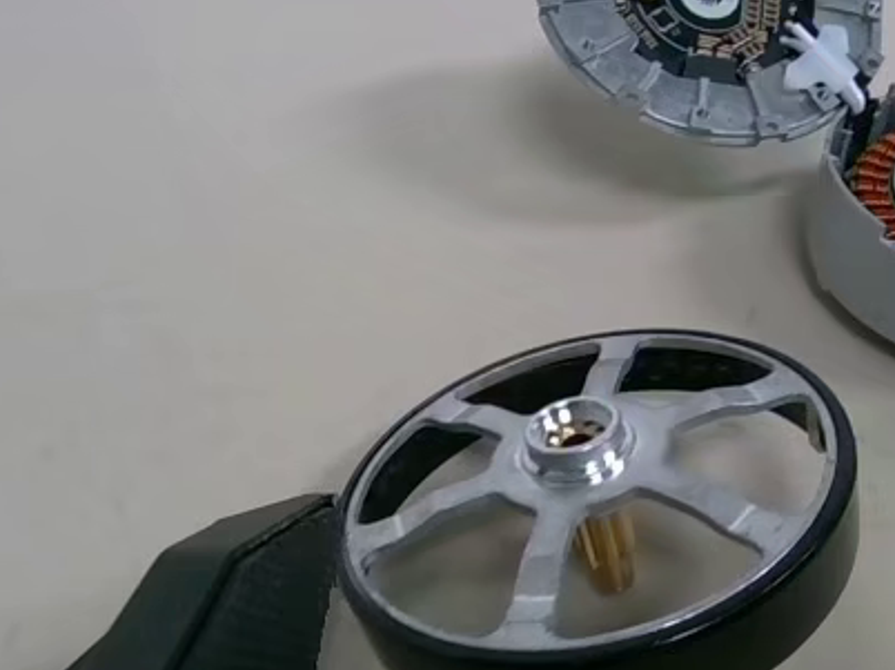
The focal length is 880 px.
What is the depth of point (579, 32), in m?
0.21
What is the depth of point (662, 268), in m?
0.21
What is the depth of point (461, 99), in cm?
26.6
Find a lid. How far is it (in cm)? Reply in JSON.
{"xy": [680, 12], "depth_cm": 21.8}
